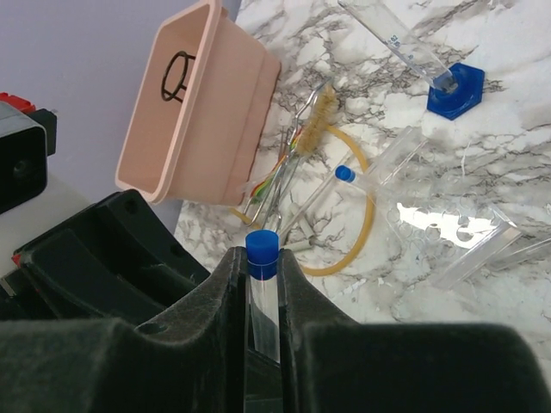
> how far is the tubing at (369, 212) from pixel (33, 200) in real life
Close to 311 millimetres.
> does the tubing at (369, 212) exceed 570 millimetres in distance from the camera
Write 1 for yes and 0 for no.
0
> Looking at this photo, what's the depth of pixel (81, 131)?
About 673 millimetres.
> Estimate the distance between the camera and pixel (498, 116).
About 325 millimetres from the camera.
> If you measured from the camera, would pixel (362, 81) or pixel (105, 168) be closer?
Pixel (362, 81), I think.
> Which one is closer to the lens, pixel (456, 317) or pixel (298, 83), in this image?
Pixel (456, 317) is closer.
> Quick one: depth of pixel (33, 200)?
It's 179 millimetres away.
